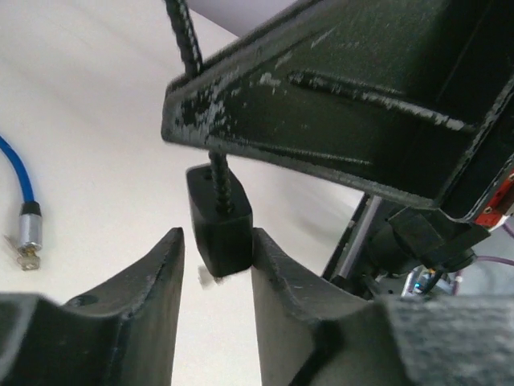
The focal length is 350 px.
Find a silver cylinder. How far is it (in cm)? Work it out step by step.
Location: (29, 239)
Endpoints: (29, 214), (29, 248)
Span in pixels = 248 − 214 = 34 px
Real span ≈ 4.0 cm
Depth = focal length × real span / span in pixels = 350 × 4.0 / 34 = 41.2 cm
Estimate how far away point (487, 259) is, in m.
0.507
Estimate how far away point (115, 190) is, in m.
0.456
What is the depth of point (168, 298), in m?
0.102
